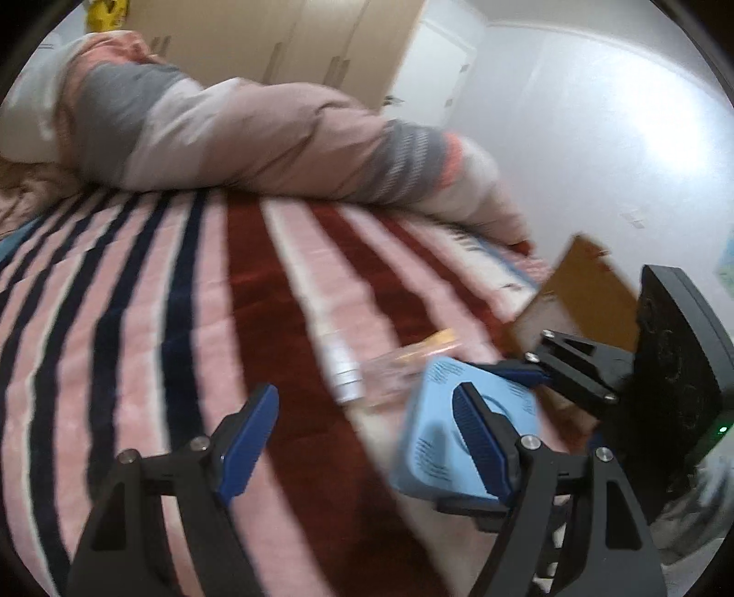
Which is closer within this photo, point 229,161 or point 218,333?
point 218,333

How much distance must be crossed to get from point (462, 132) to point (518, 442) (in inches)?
122.06

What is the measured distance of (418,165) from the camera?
0.52 meters

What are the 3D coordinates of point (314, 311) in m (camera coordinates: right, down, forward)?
(-0.051, 0.000, 0.277)

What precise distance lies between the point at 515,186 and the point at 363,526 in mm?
2517

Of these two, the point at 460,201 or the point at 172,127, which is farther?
the point at 460,201

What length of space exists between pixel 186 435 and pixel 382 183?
21.23 inches

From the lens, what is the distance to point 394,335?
29.0 centimetres

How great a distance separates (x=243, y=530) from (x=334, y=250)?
352 mm

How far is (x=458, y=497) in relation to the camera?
0.11 m

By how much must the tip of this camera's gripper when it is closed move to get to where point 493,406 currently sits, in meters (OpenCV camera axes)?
(0.074, 0.020, 0.013)

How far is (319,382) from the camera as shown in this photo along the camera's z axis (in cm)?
22.0

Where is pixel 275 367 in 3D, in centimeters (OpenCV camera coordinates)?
(-7.3, 4.6, 21.6)

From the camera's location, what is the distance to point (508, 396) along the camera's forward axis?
151mm

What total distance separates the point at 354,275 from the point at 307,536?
0.943 ft

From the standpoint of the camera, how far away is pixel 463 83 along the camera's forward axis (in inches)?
85.75

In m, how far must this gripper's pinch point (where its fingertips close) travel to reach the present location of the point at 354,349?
0.13

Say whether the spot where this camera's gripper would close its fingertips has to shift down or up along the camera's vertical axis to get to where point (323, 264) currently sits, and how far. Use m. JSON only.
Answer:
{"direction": "up", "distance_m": 0.094}

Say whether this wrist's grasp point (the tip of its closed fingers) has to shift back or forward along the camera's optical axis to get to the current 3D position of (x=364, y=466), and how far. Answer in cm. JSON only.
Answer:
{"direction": "forward", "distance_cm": 4.8}

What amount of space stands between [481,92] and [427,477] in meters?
3.19

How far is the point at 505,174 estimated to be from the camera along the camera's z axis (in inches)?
80.09

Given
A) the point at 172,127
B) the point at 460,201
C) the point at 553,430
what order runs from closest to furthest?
the point at 553,430 < the point at 172,127 < the point at 460,201

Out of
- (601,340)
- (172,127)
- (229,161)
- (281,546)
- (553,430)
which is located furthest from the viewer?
(229,161)

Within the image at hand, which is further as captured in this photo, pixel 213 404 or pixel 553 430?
pixel 553 430

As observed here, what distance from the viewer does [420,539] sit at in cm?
14.4

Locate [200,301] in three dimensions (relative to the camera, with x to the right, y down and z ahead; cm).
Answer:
(-15.7, -0.9, 23.4)

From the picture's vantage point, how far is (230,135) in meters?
0.35
